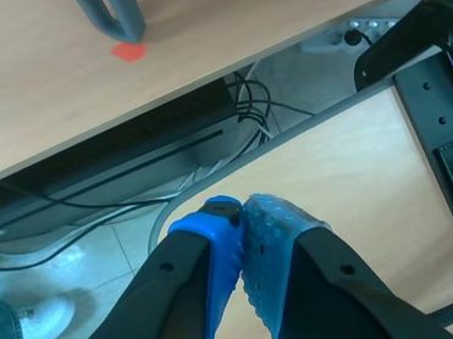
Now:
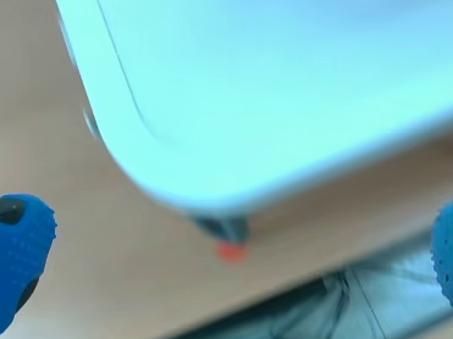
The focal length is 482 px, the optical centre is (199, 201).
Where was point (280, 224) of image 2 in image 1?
[179, 21]
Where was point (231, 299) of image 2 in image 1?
[130, 100]
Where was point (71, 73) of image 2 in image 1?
out of view
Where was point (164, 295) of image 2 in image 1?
[61, 99]
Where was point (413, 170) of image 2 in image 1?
out of view
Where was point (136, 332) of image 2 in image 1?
[34, 138]
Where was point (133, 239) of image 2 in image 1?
[25, 42]
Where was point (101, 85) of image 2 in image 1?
out of view
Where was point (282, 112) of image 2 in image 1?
out of view
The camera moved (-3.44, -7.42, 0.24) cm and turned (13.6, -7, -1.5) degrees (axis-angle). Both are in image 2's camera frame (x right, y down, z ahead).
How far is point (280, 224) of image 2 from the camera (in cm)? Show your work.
In image 1: (179, 21)
Lens distortion: small
Without the rotation = (179, 21) rotated by (-13.6, 7, 1.5) degrees = (241, 143)
Disparity in y = 143 - 224 = -81 px
Pixels from centre = 143 - 201 = -58 px
Depth = (focal length * move down - pixels from centre * move ahead) / disparity = (482 * (-7.42) - (-58) * 0.24) / (-81) = (-3576.44 - (-13.92)) / (-81) = -3562.52 / (-81) = 44.0 cm
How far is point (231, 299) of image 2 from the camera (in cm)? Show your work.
In image 1: (130, 100)
Lens distortion: small
Without the rotation = (130, 100) rotated by (-13.6, 7, 1.5) degrees = (192, 215)
Disparity in y = 215 - 299 = -84 px
Pixels from centre = 215 - 201 = 14 px
Depth = (focal length * move down - pixels from centre * move ahead) / disparity = (482 * (-7.42) - 14 * 0.24) / (-84) = (-3576.44 - 3.36) / (-84) = -3579.8 / (-84) = 42.6 cm
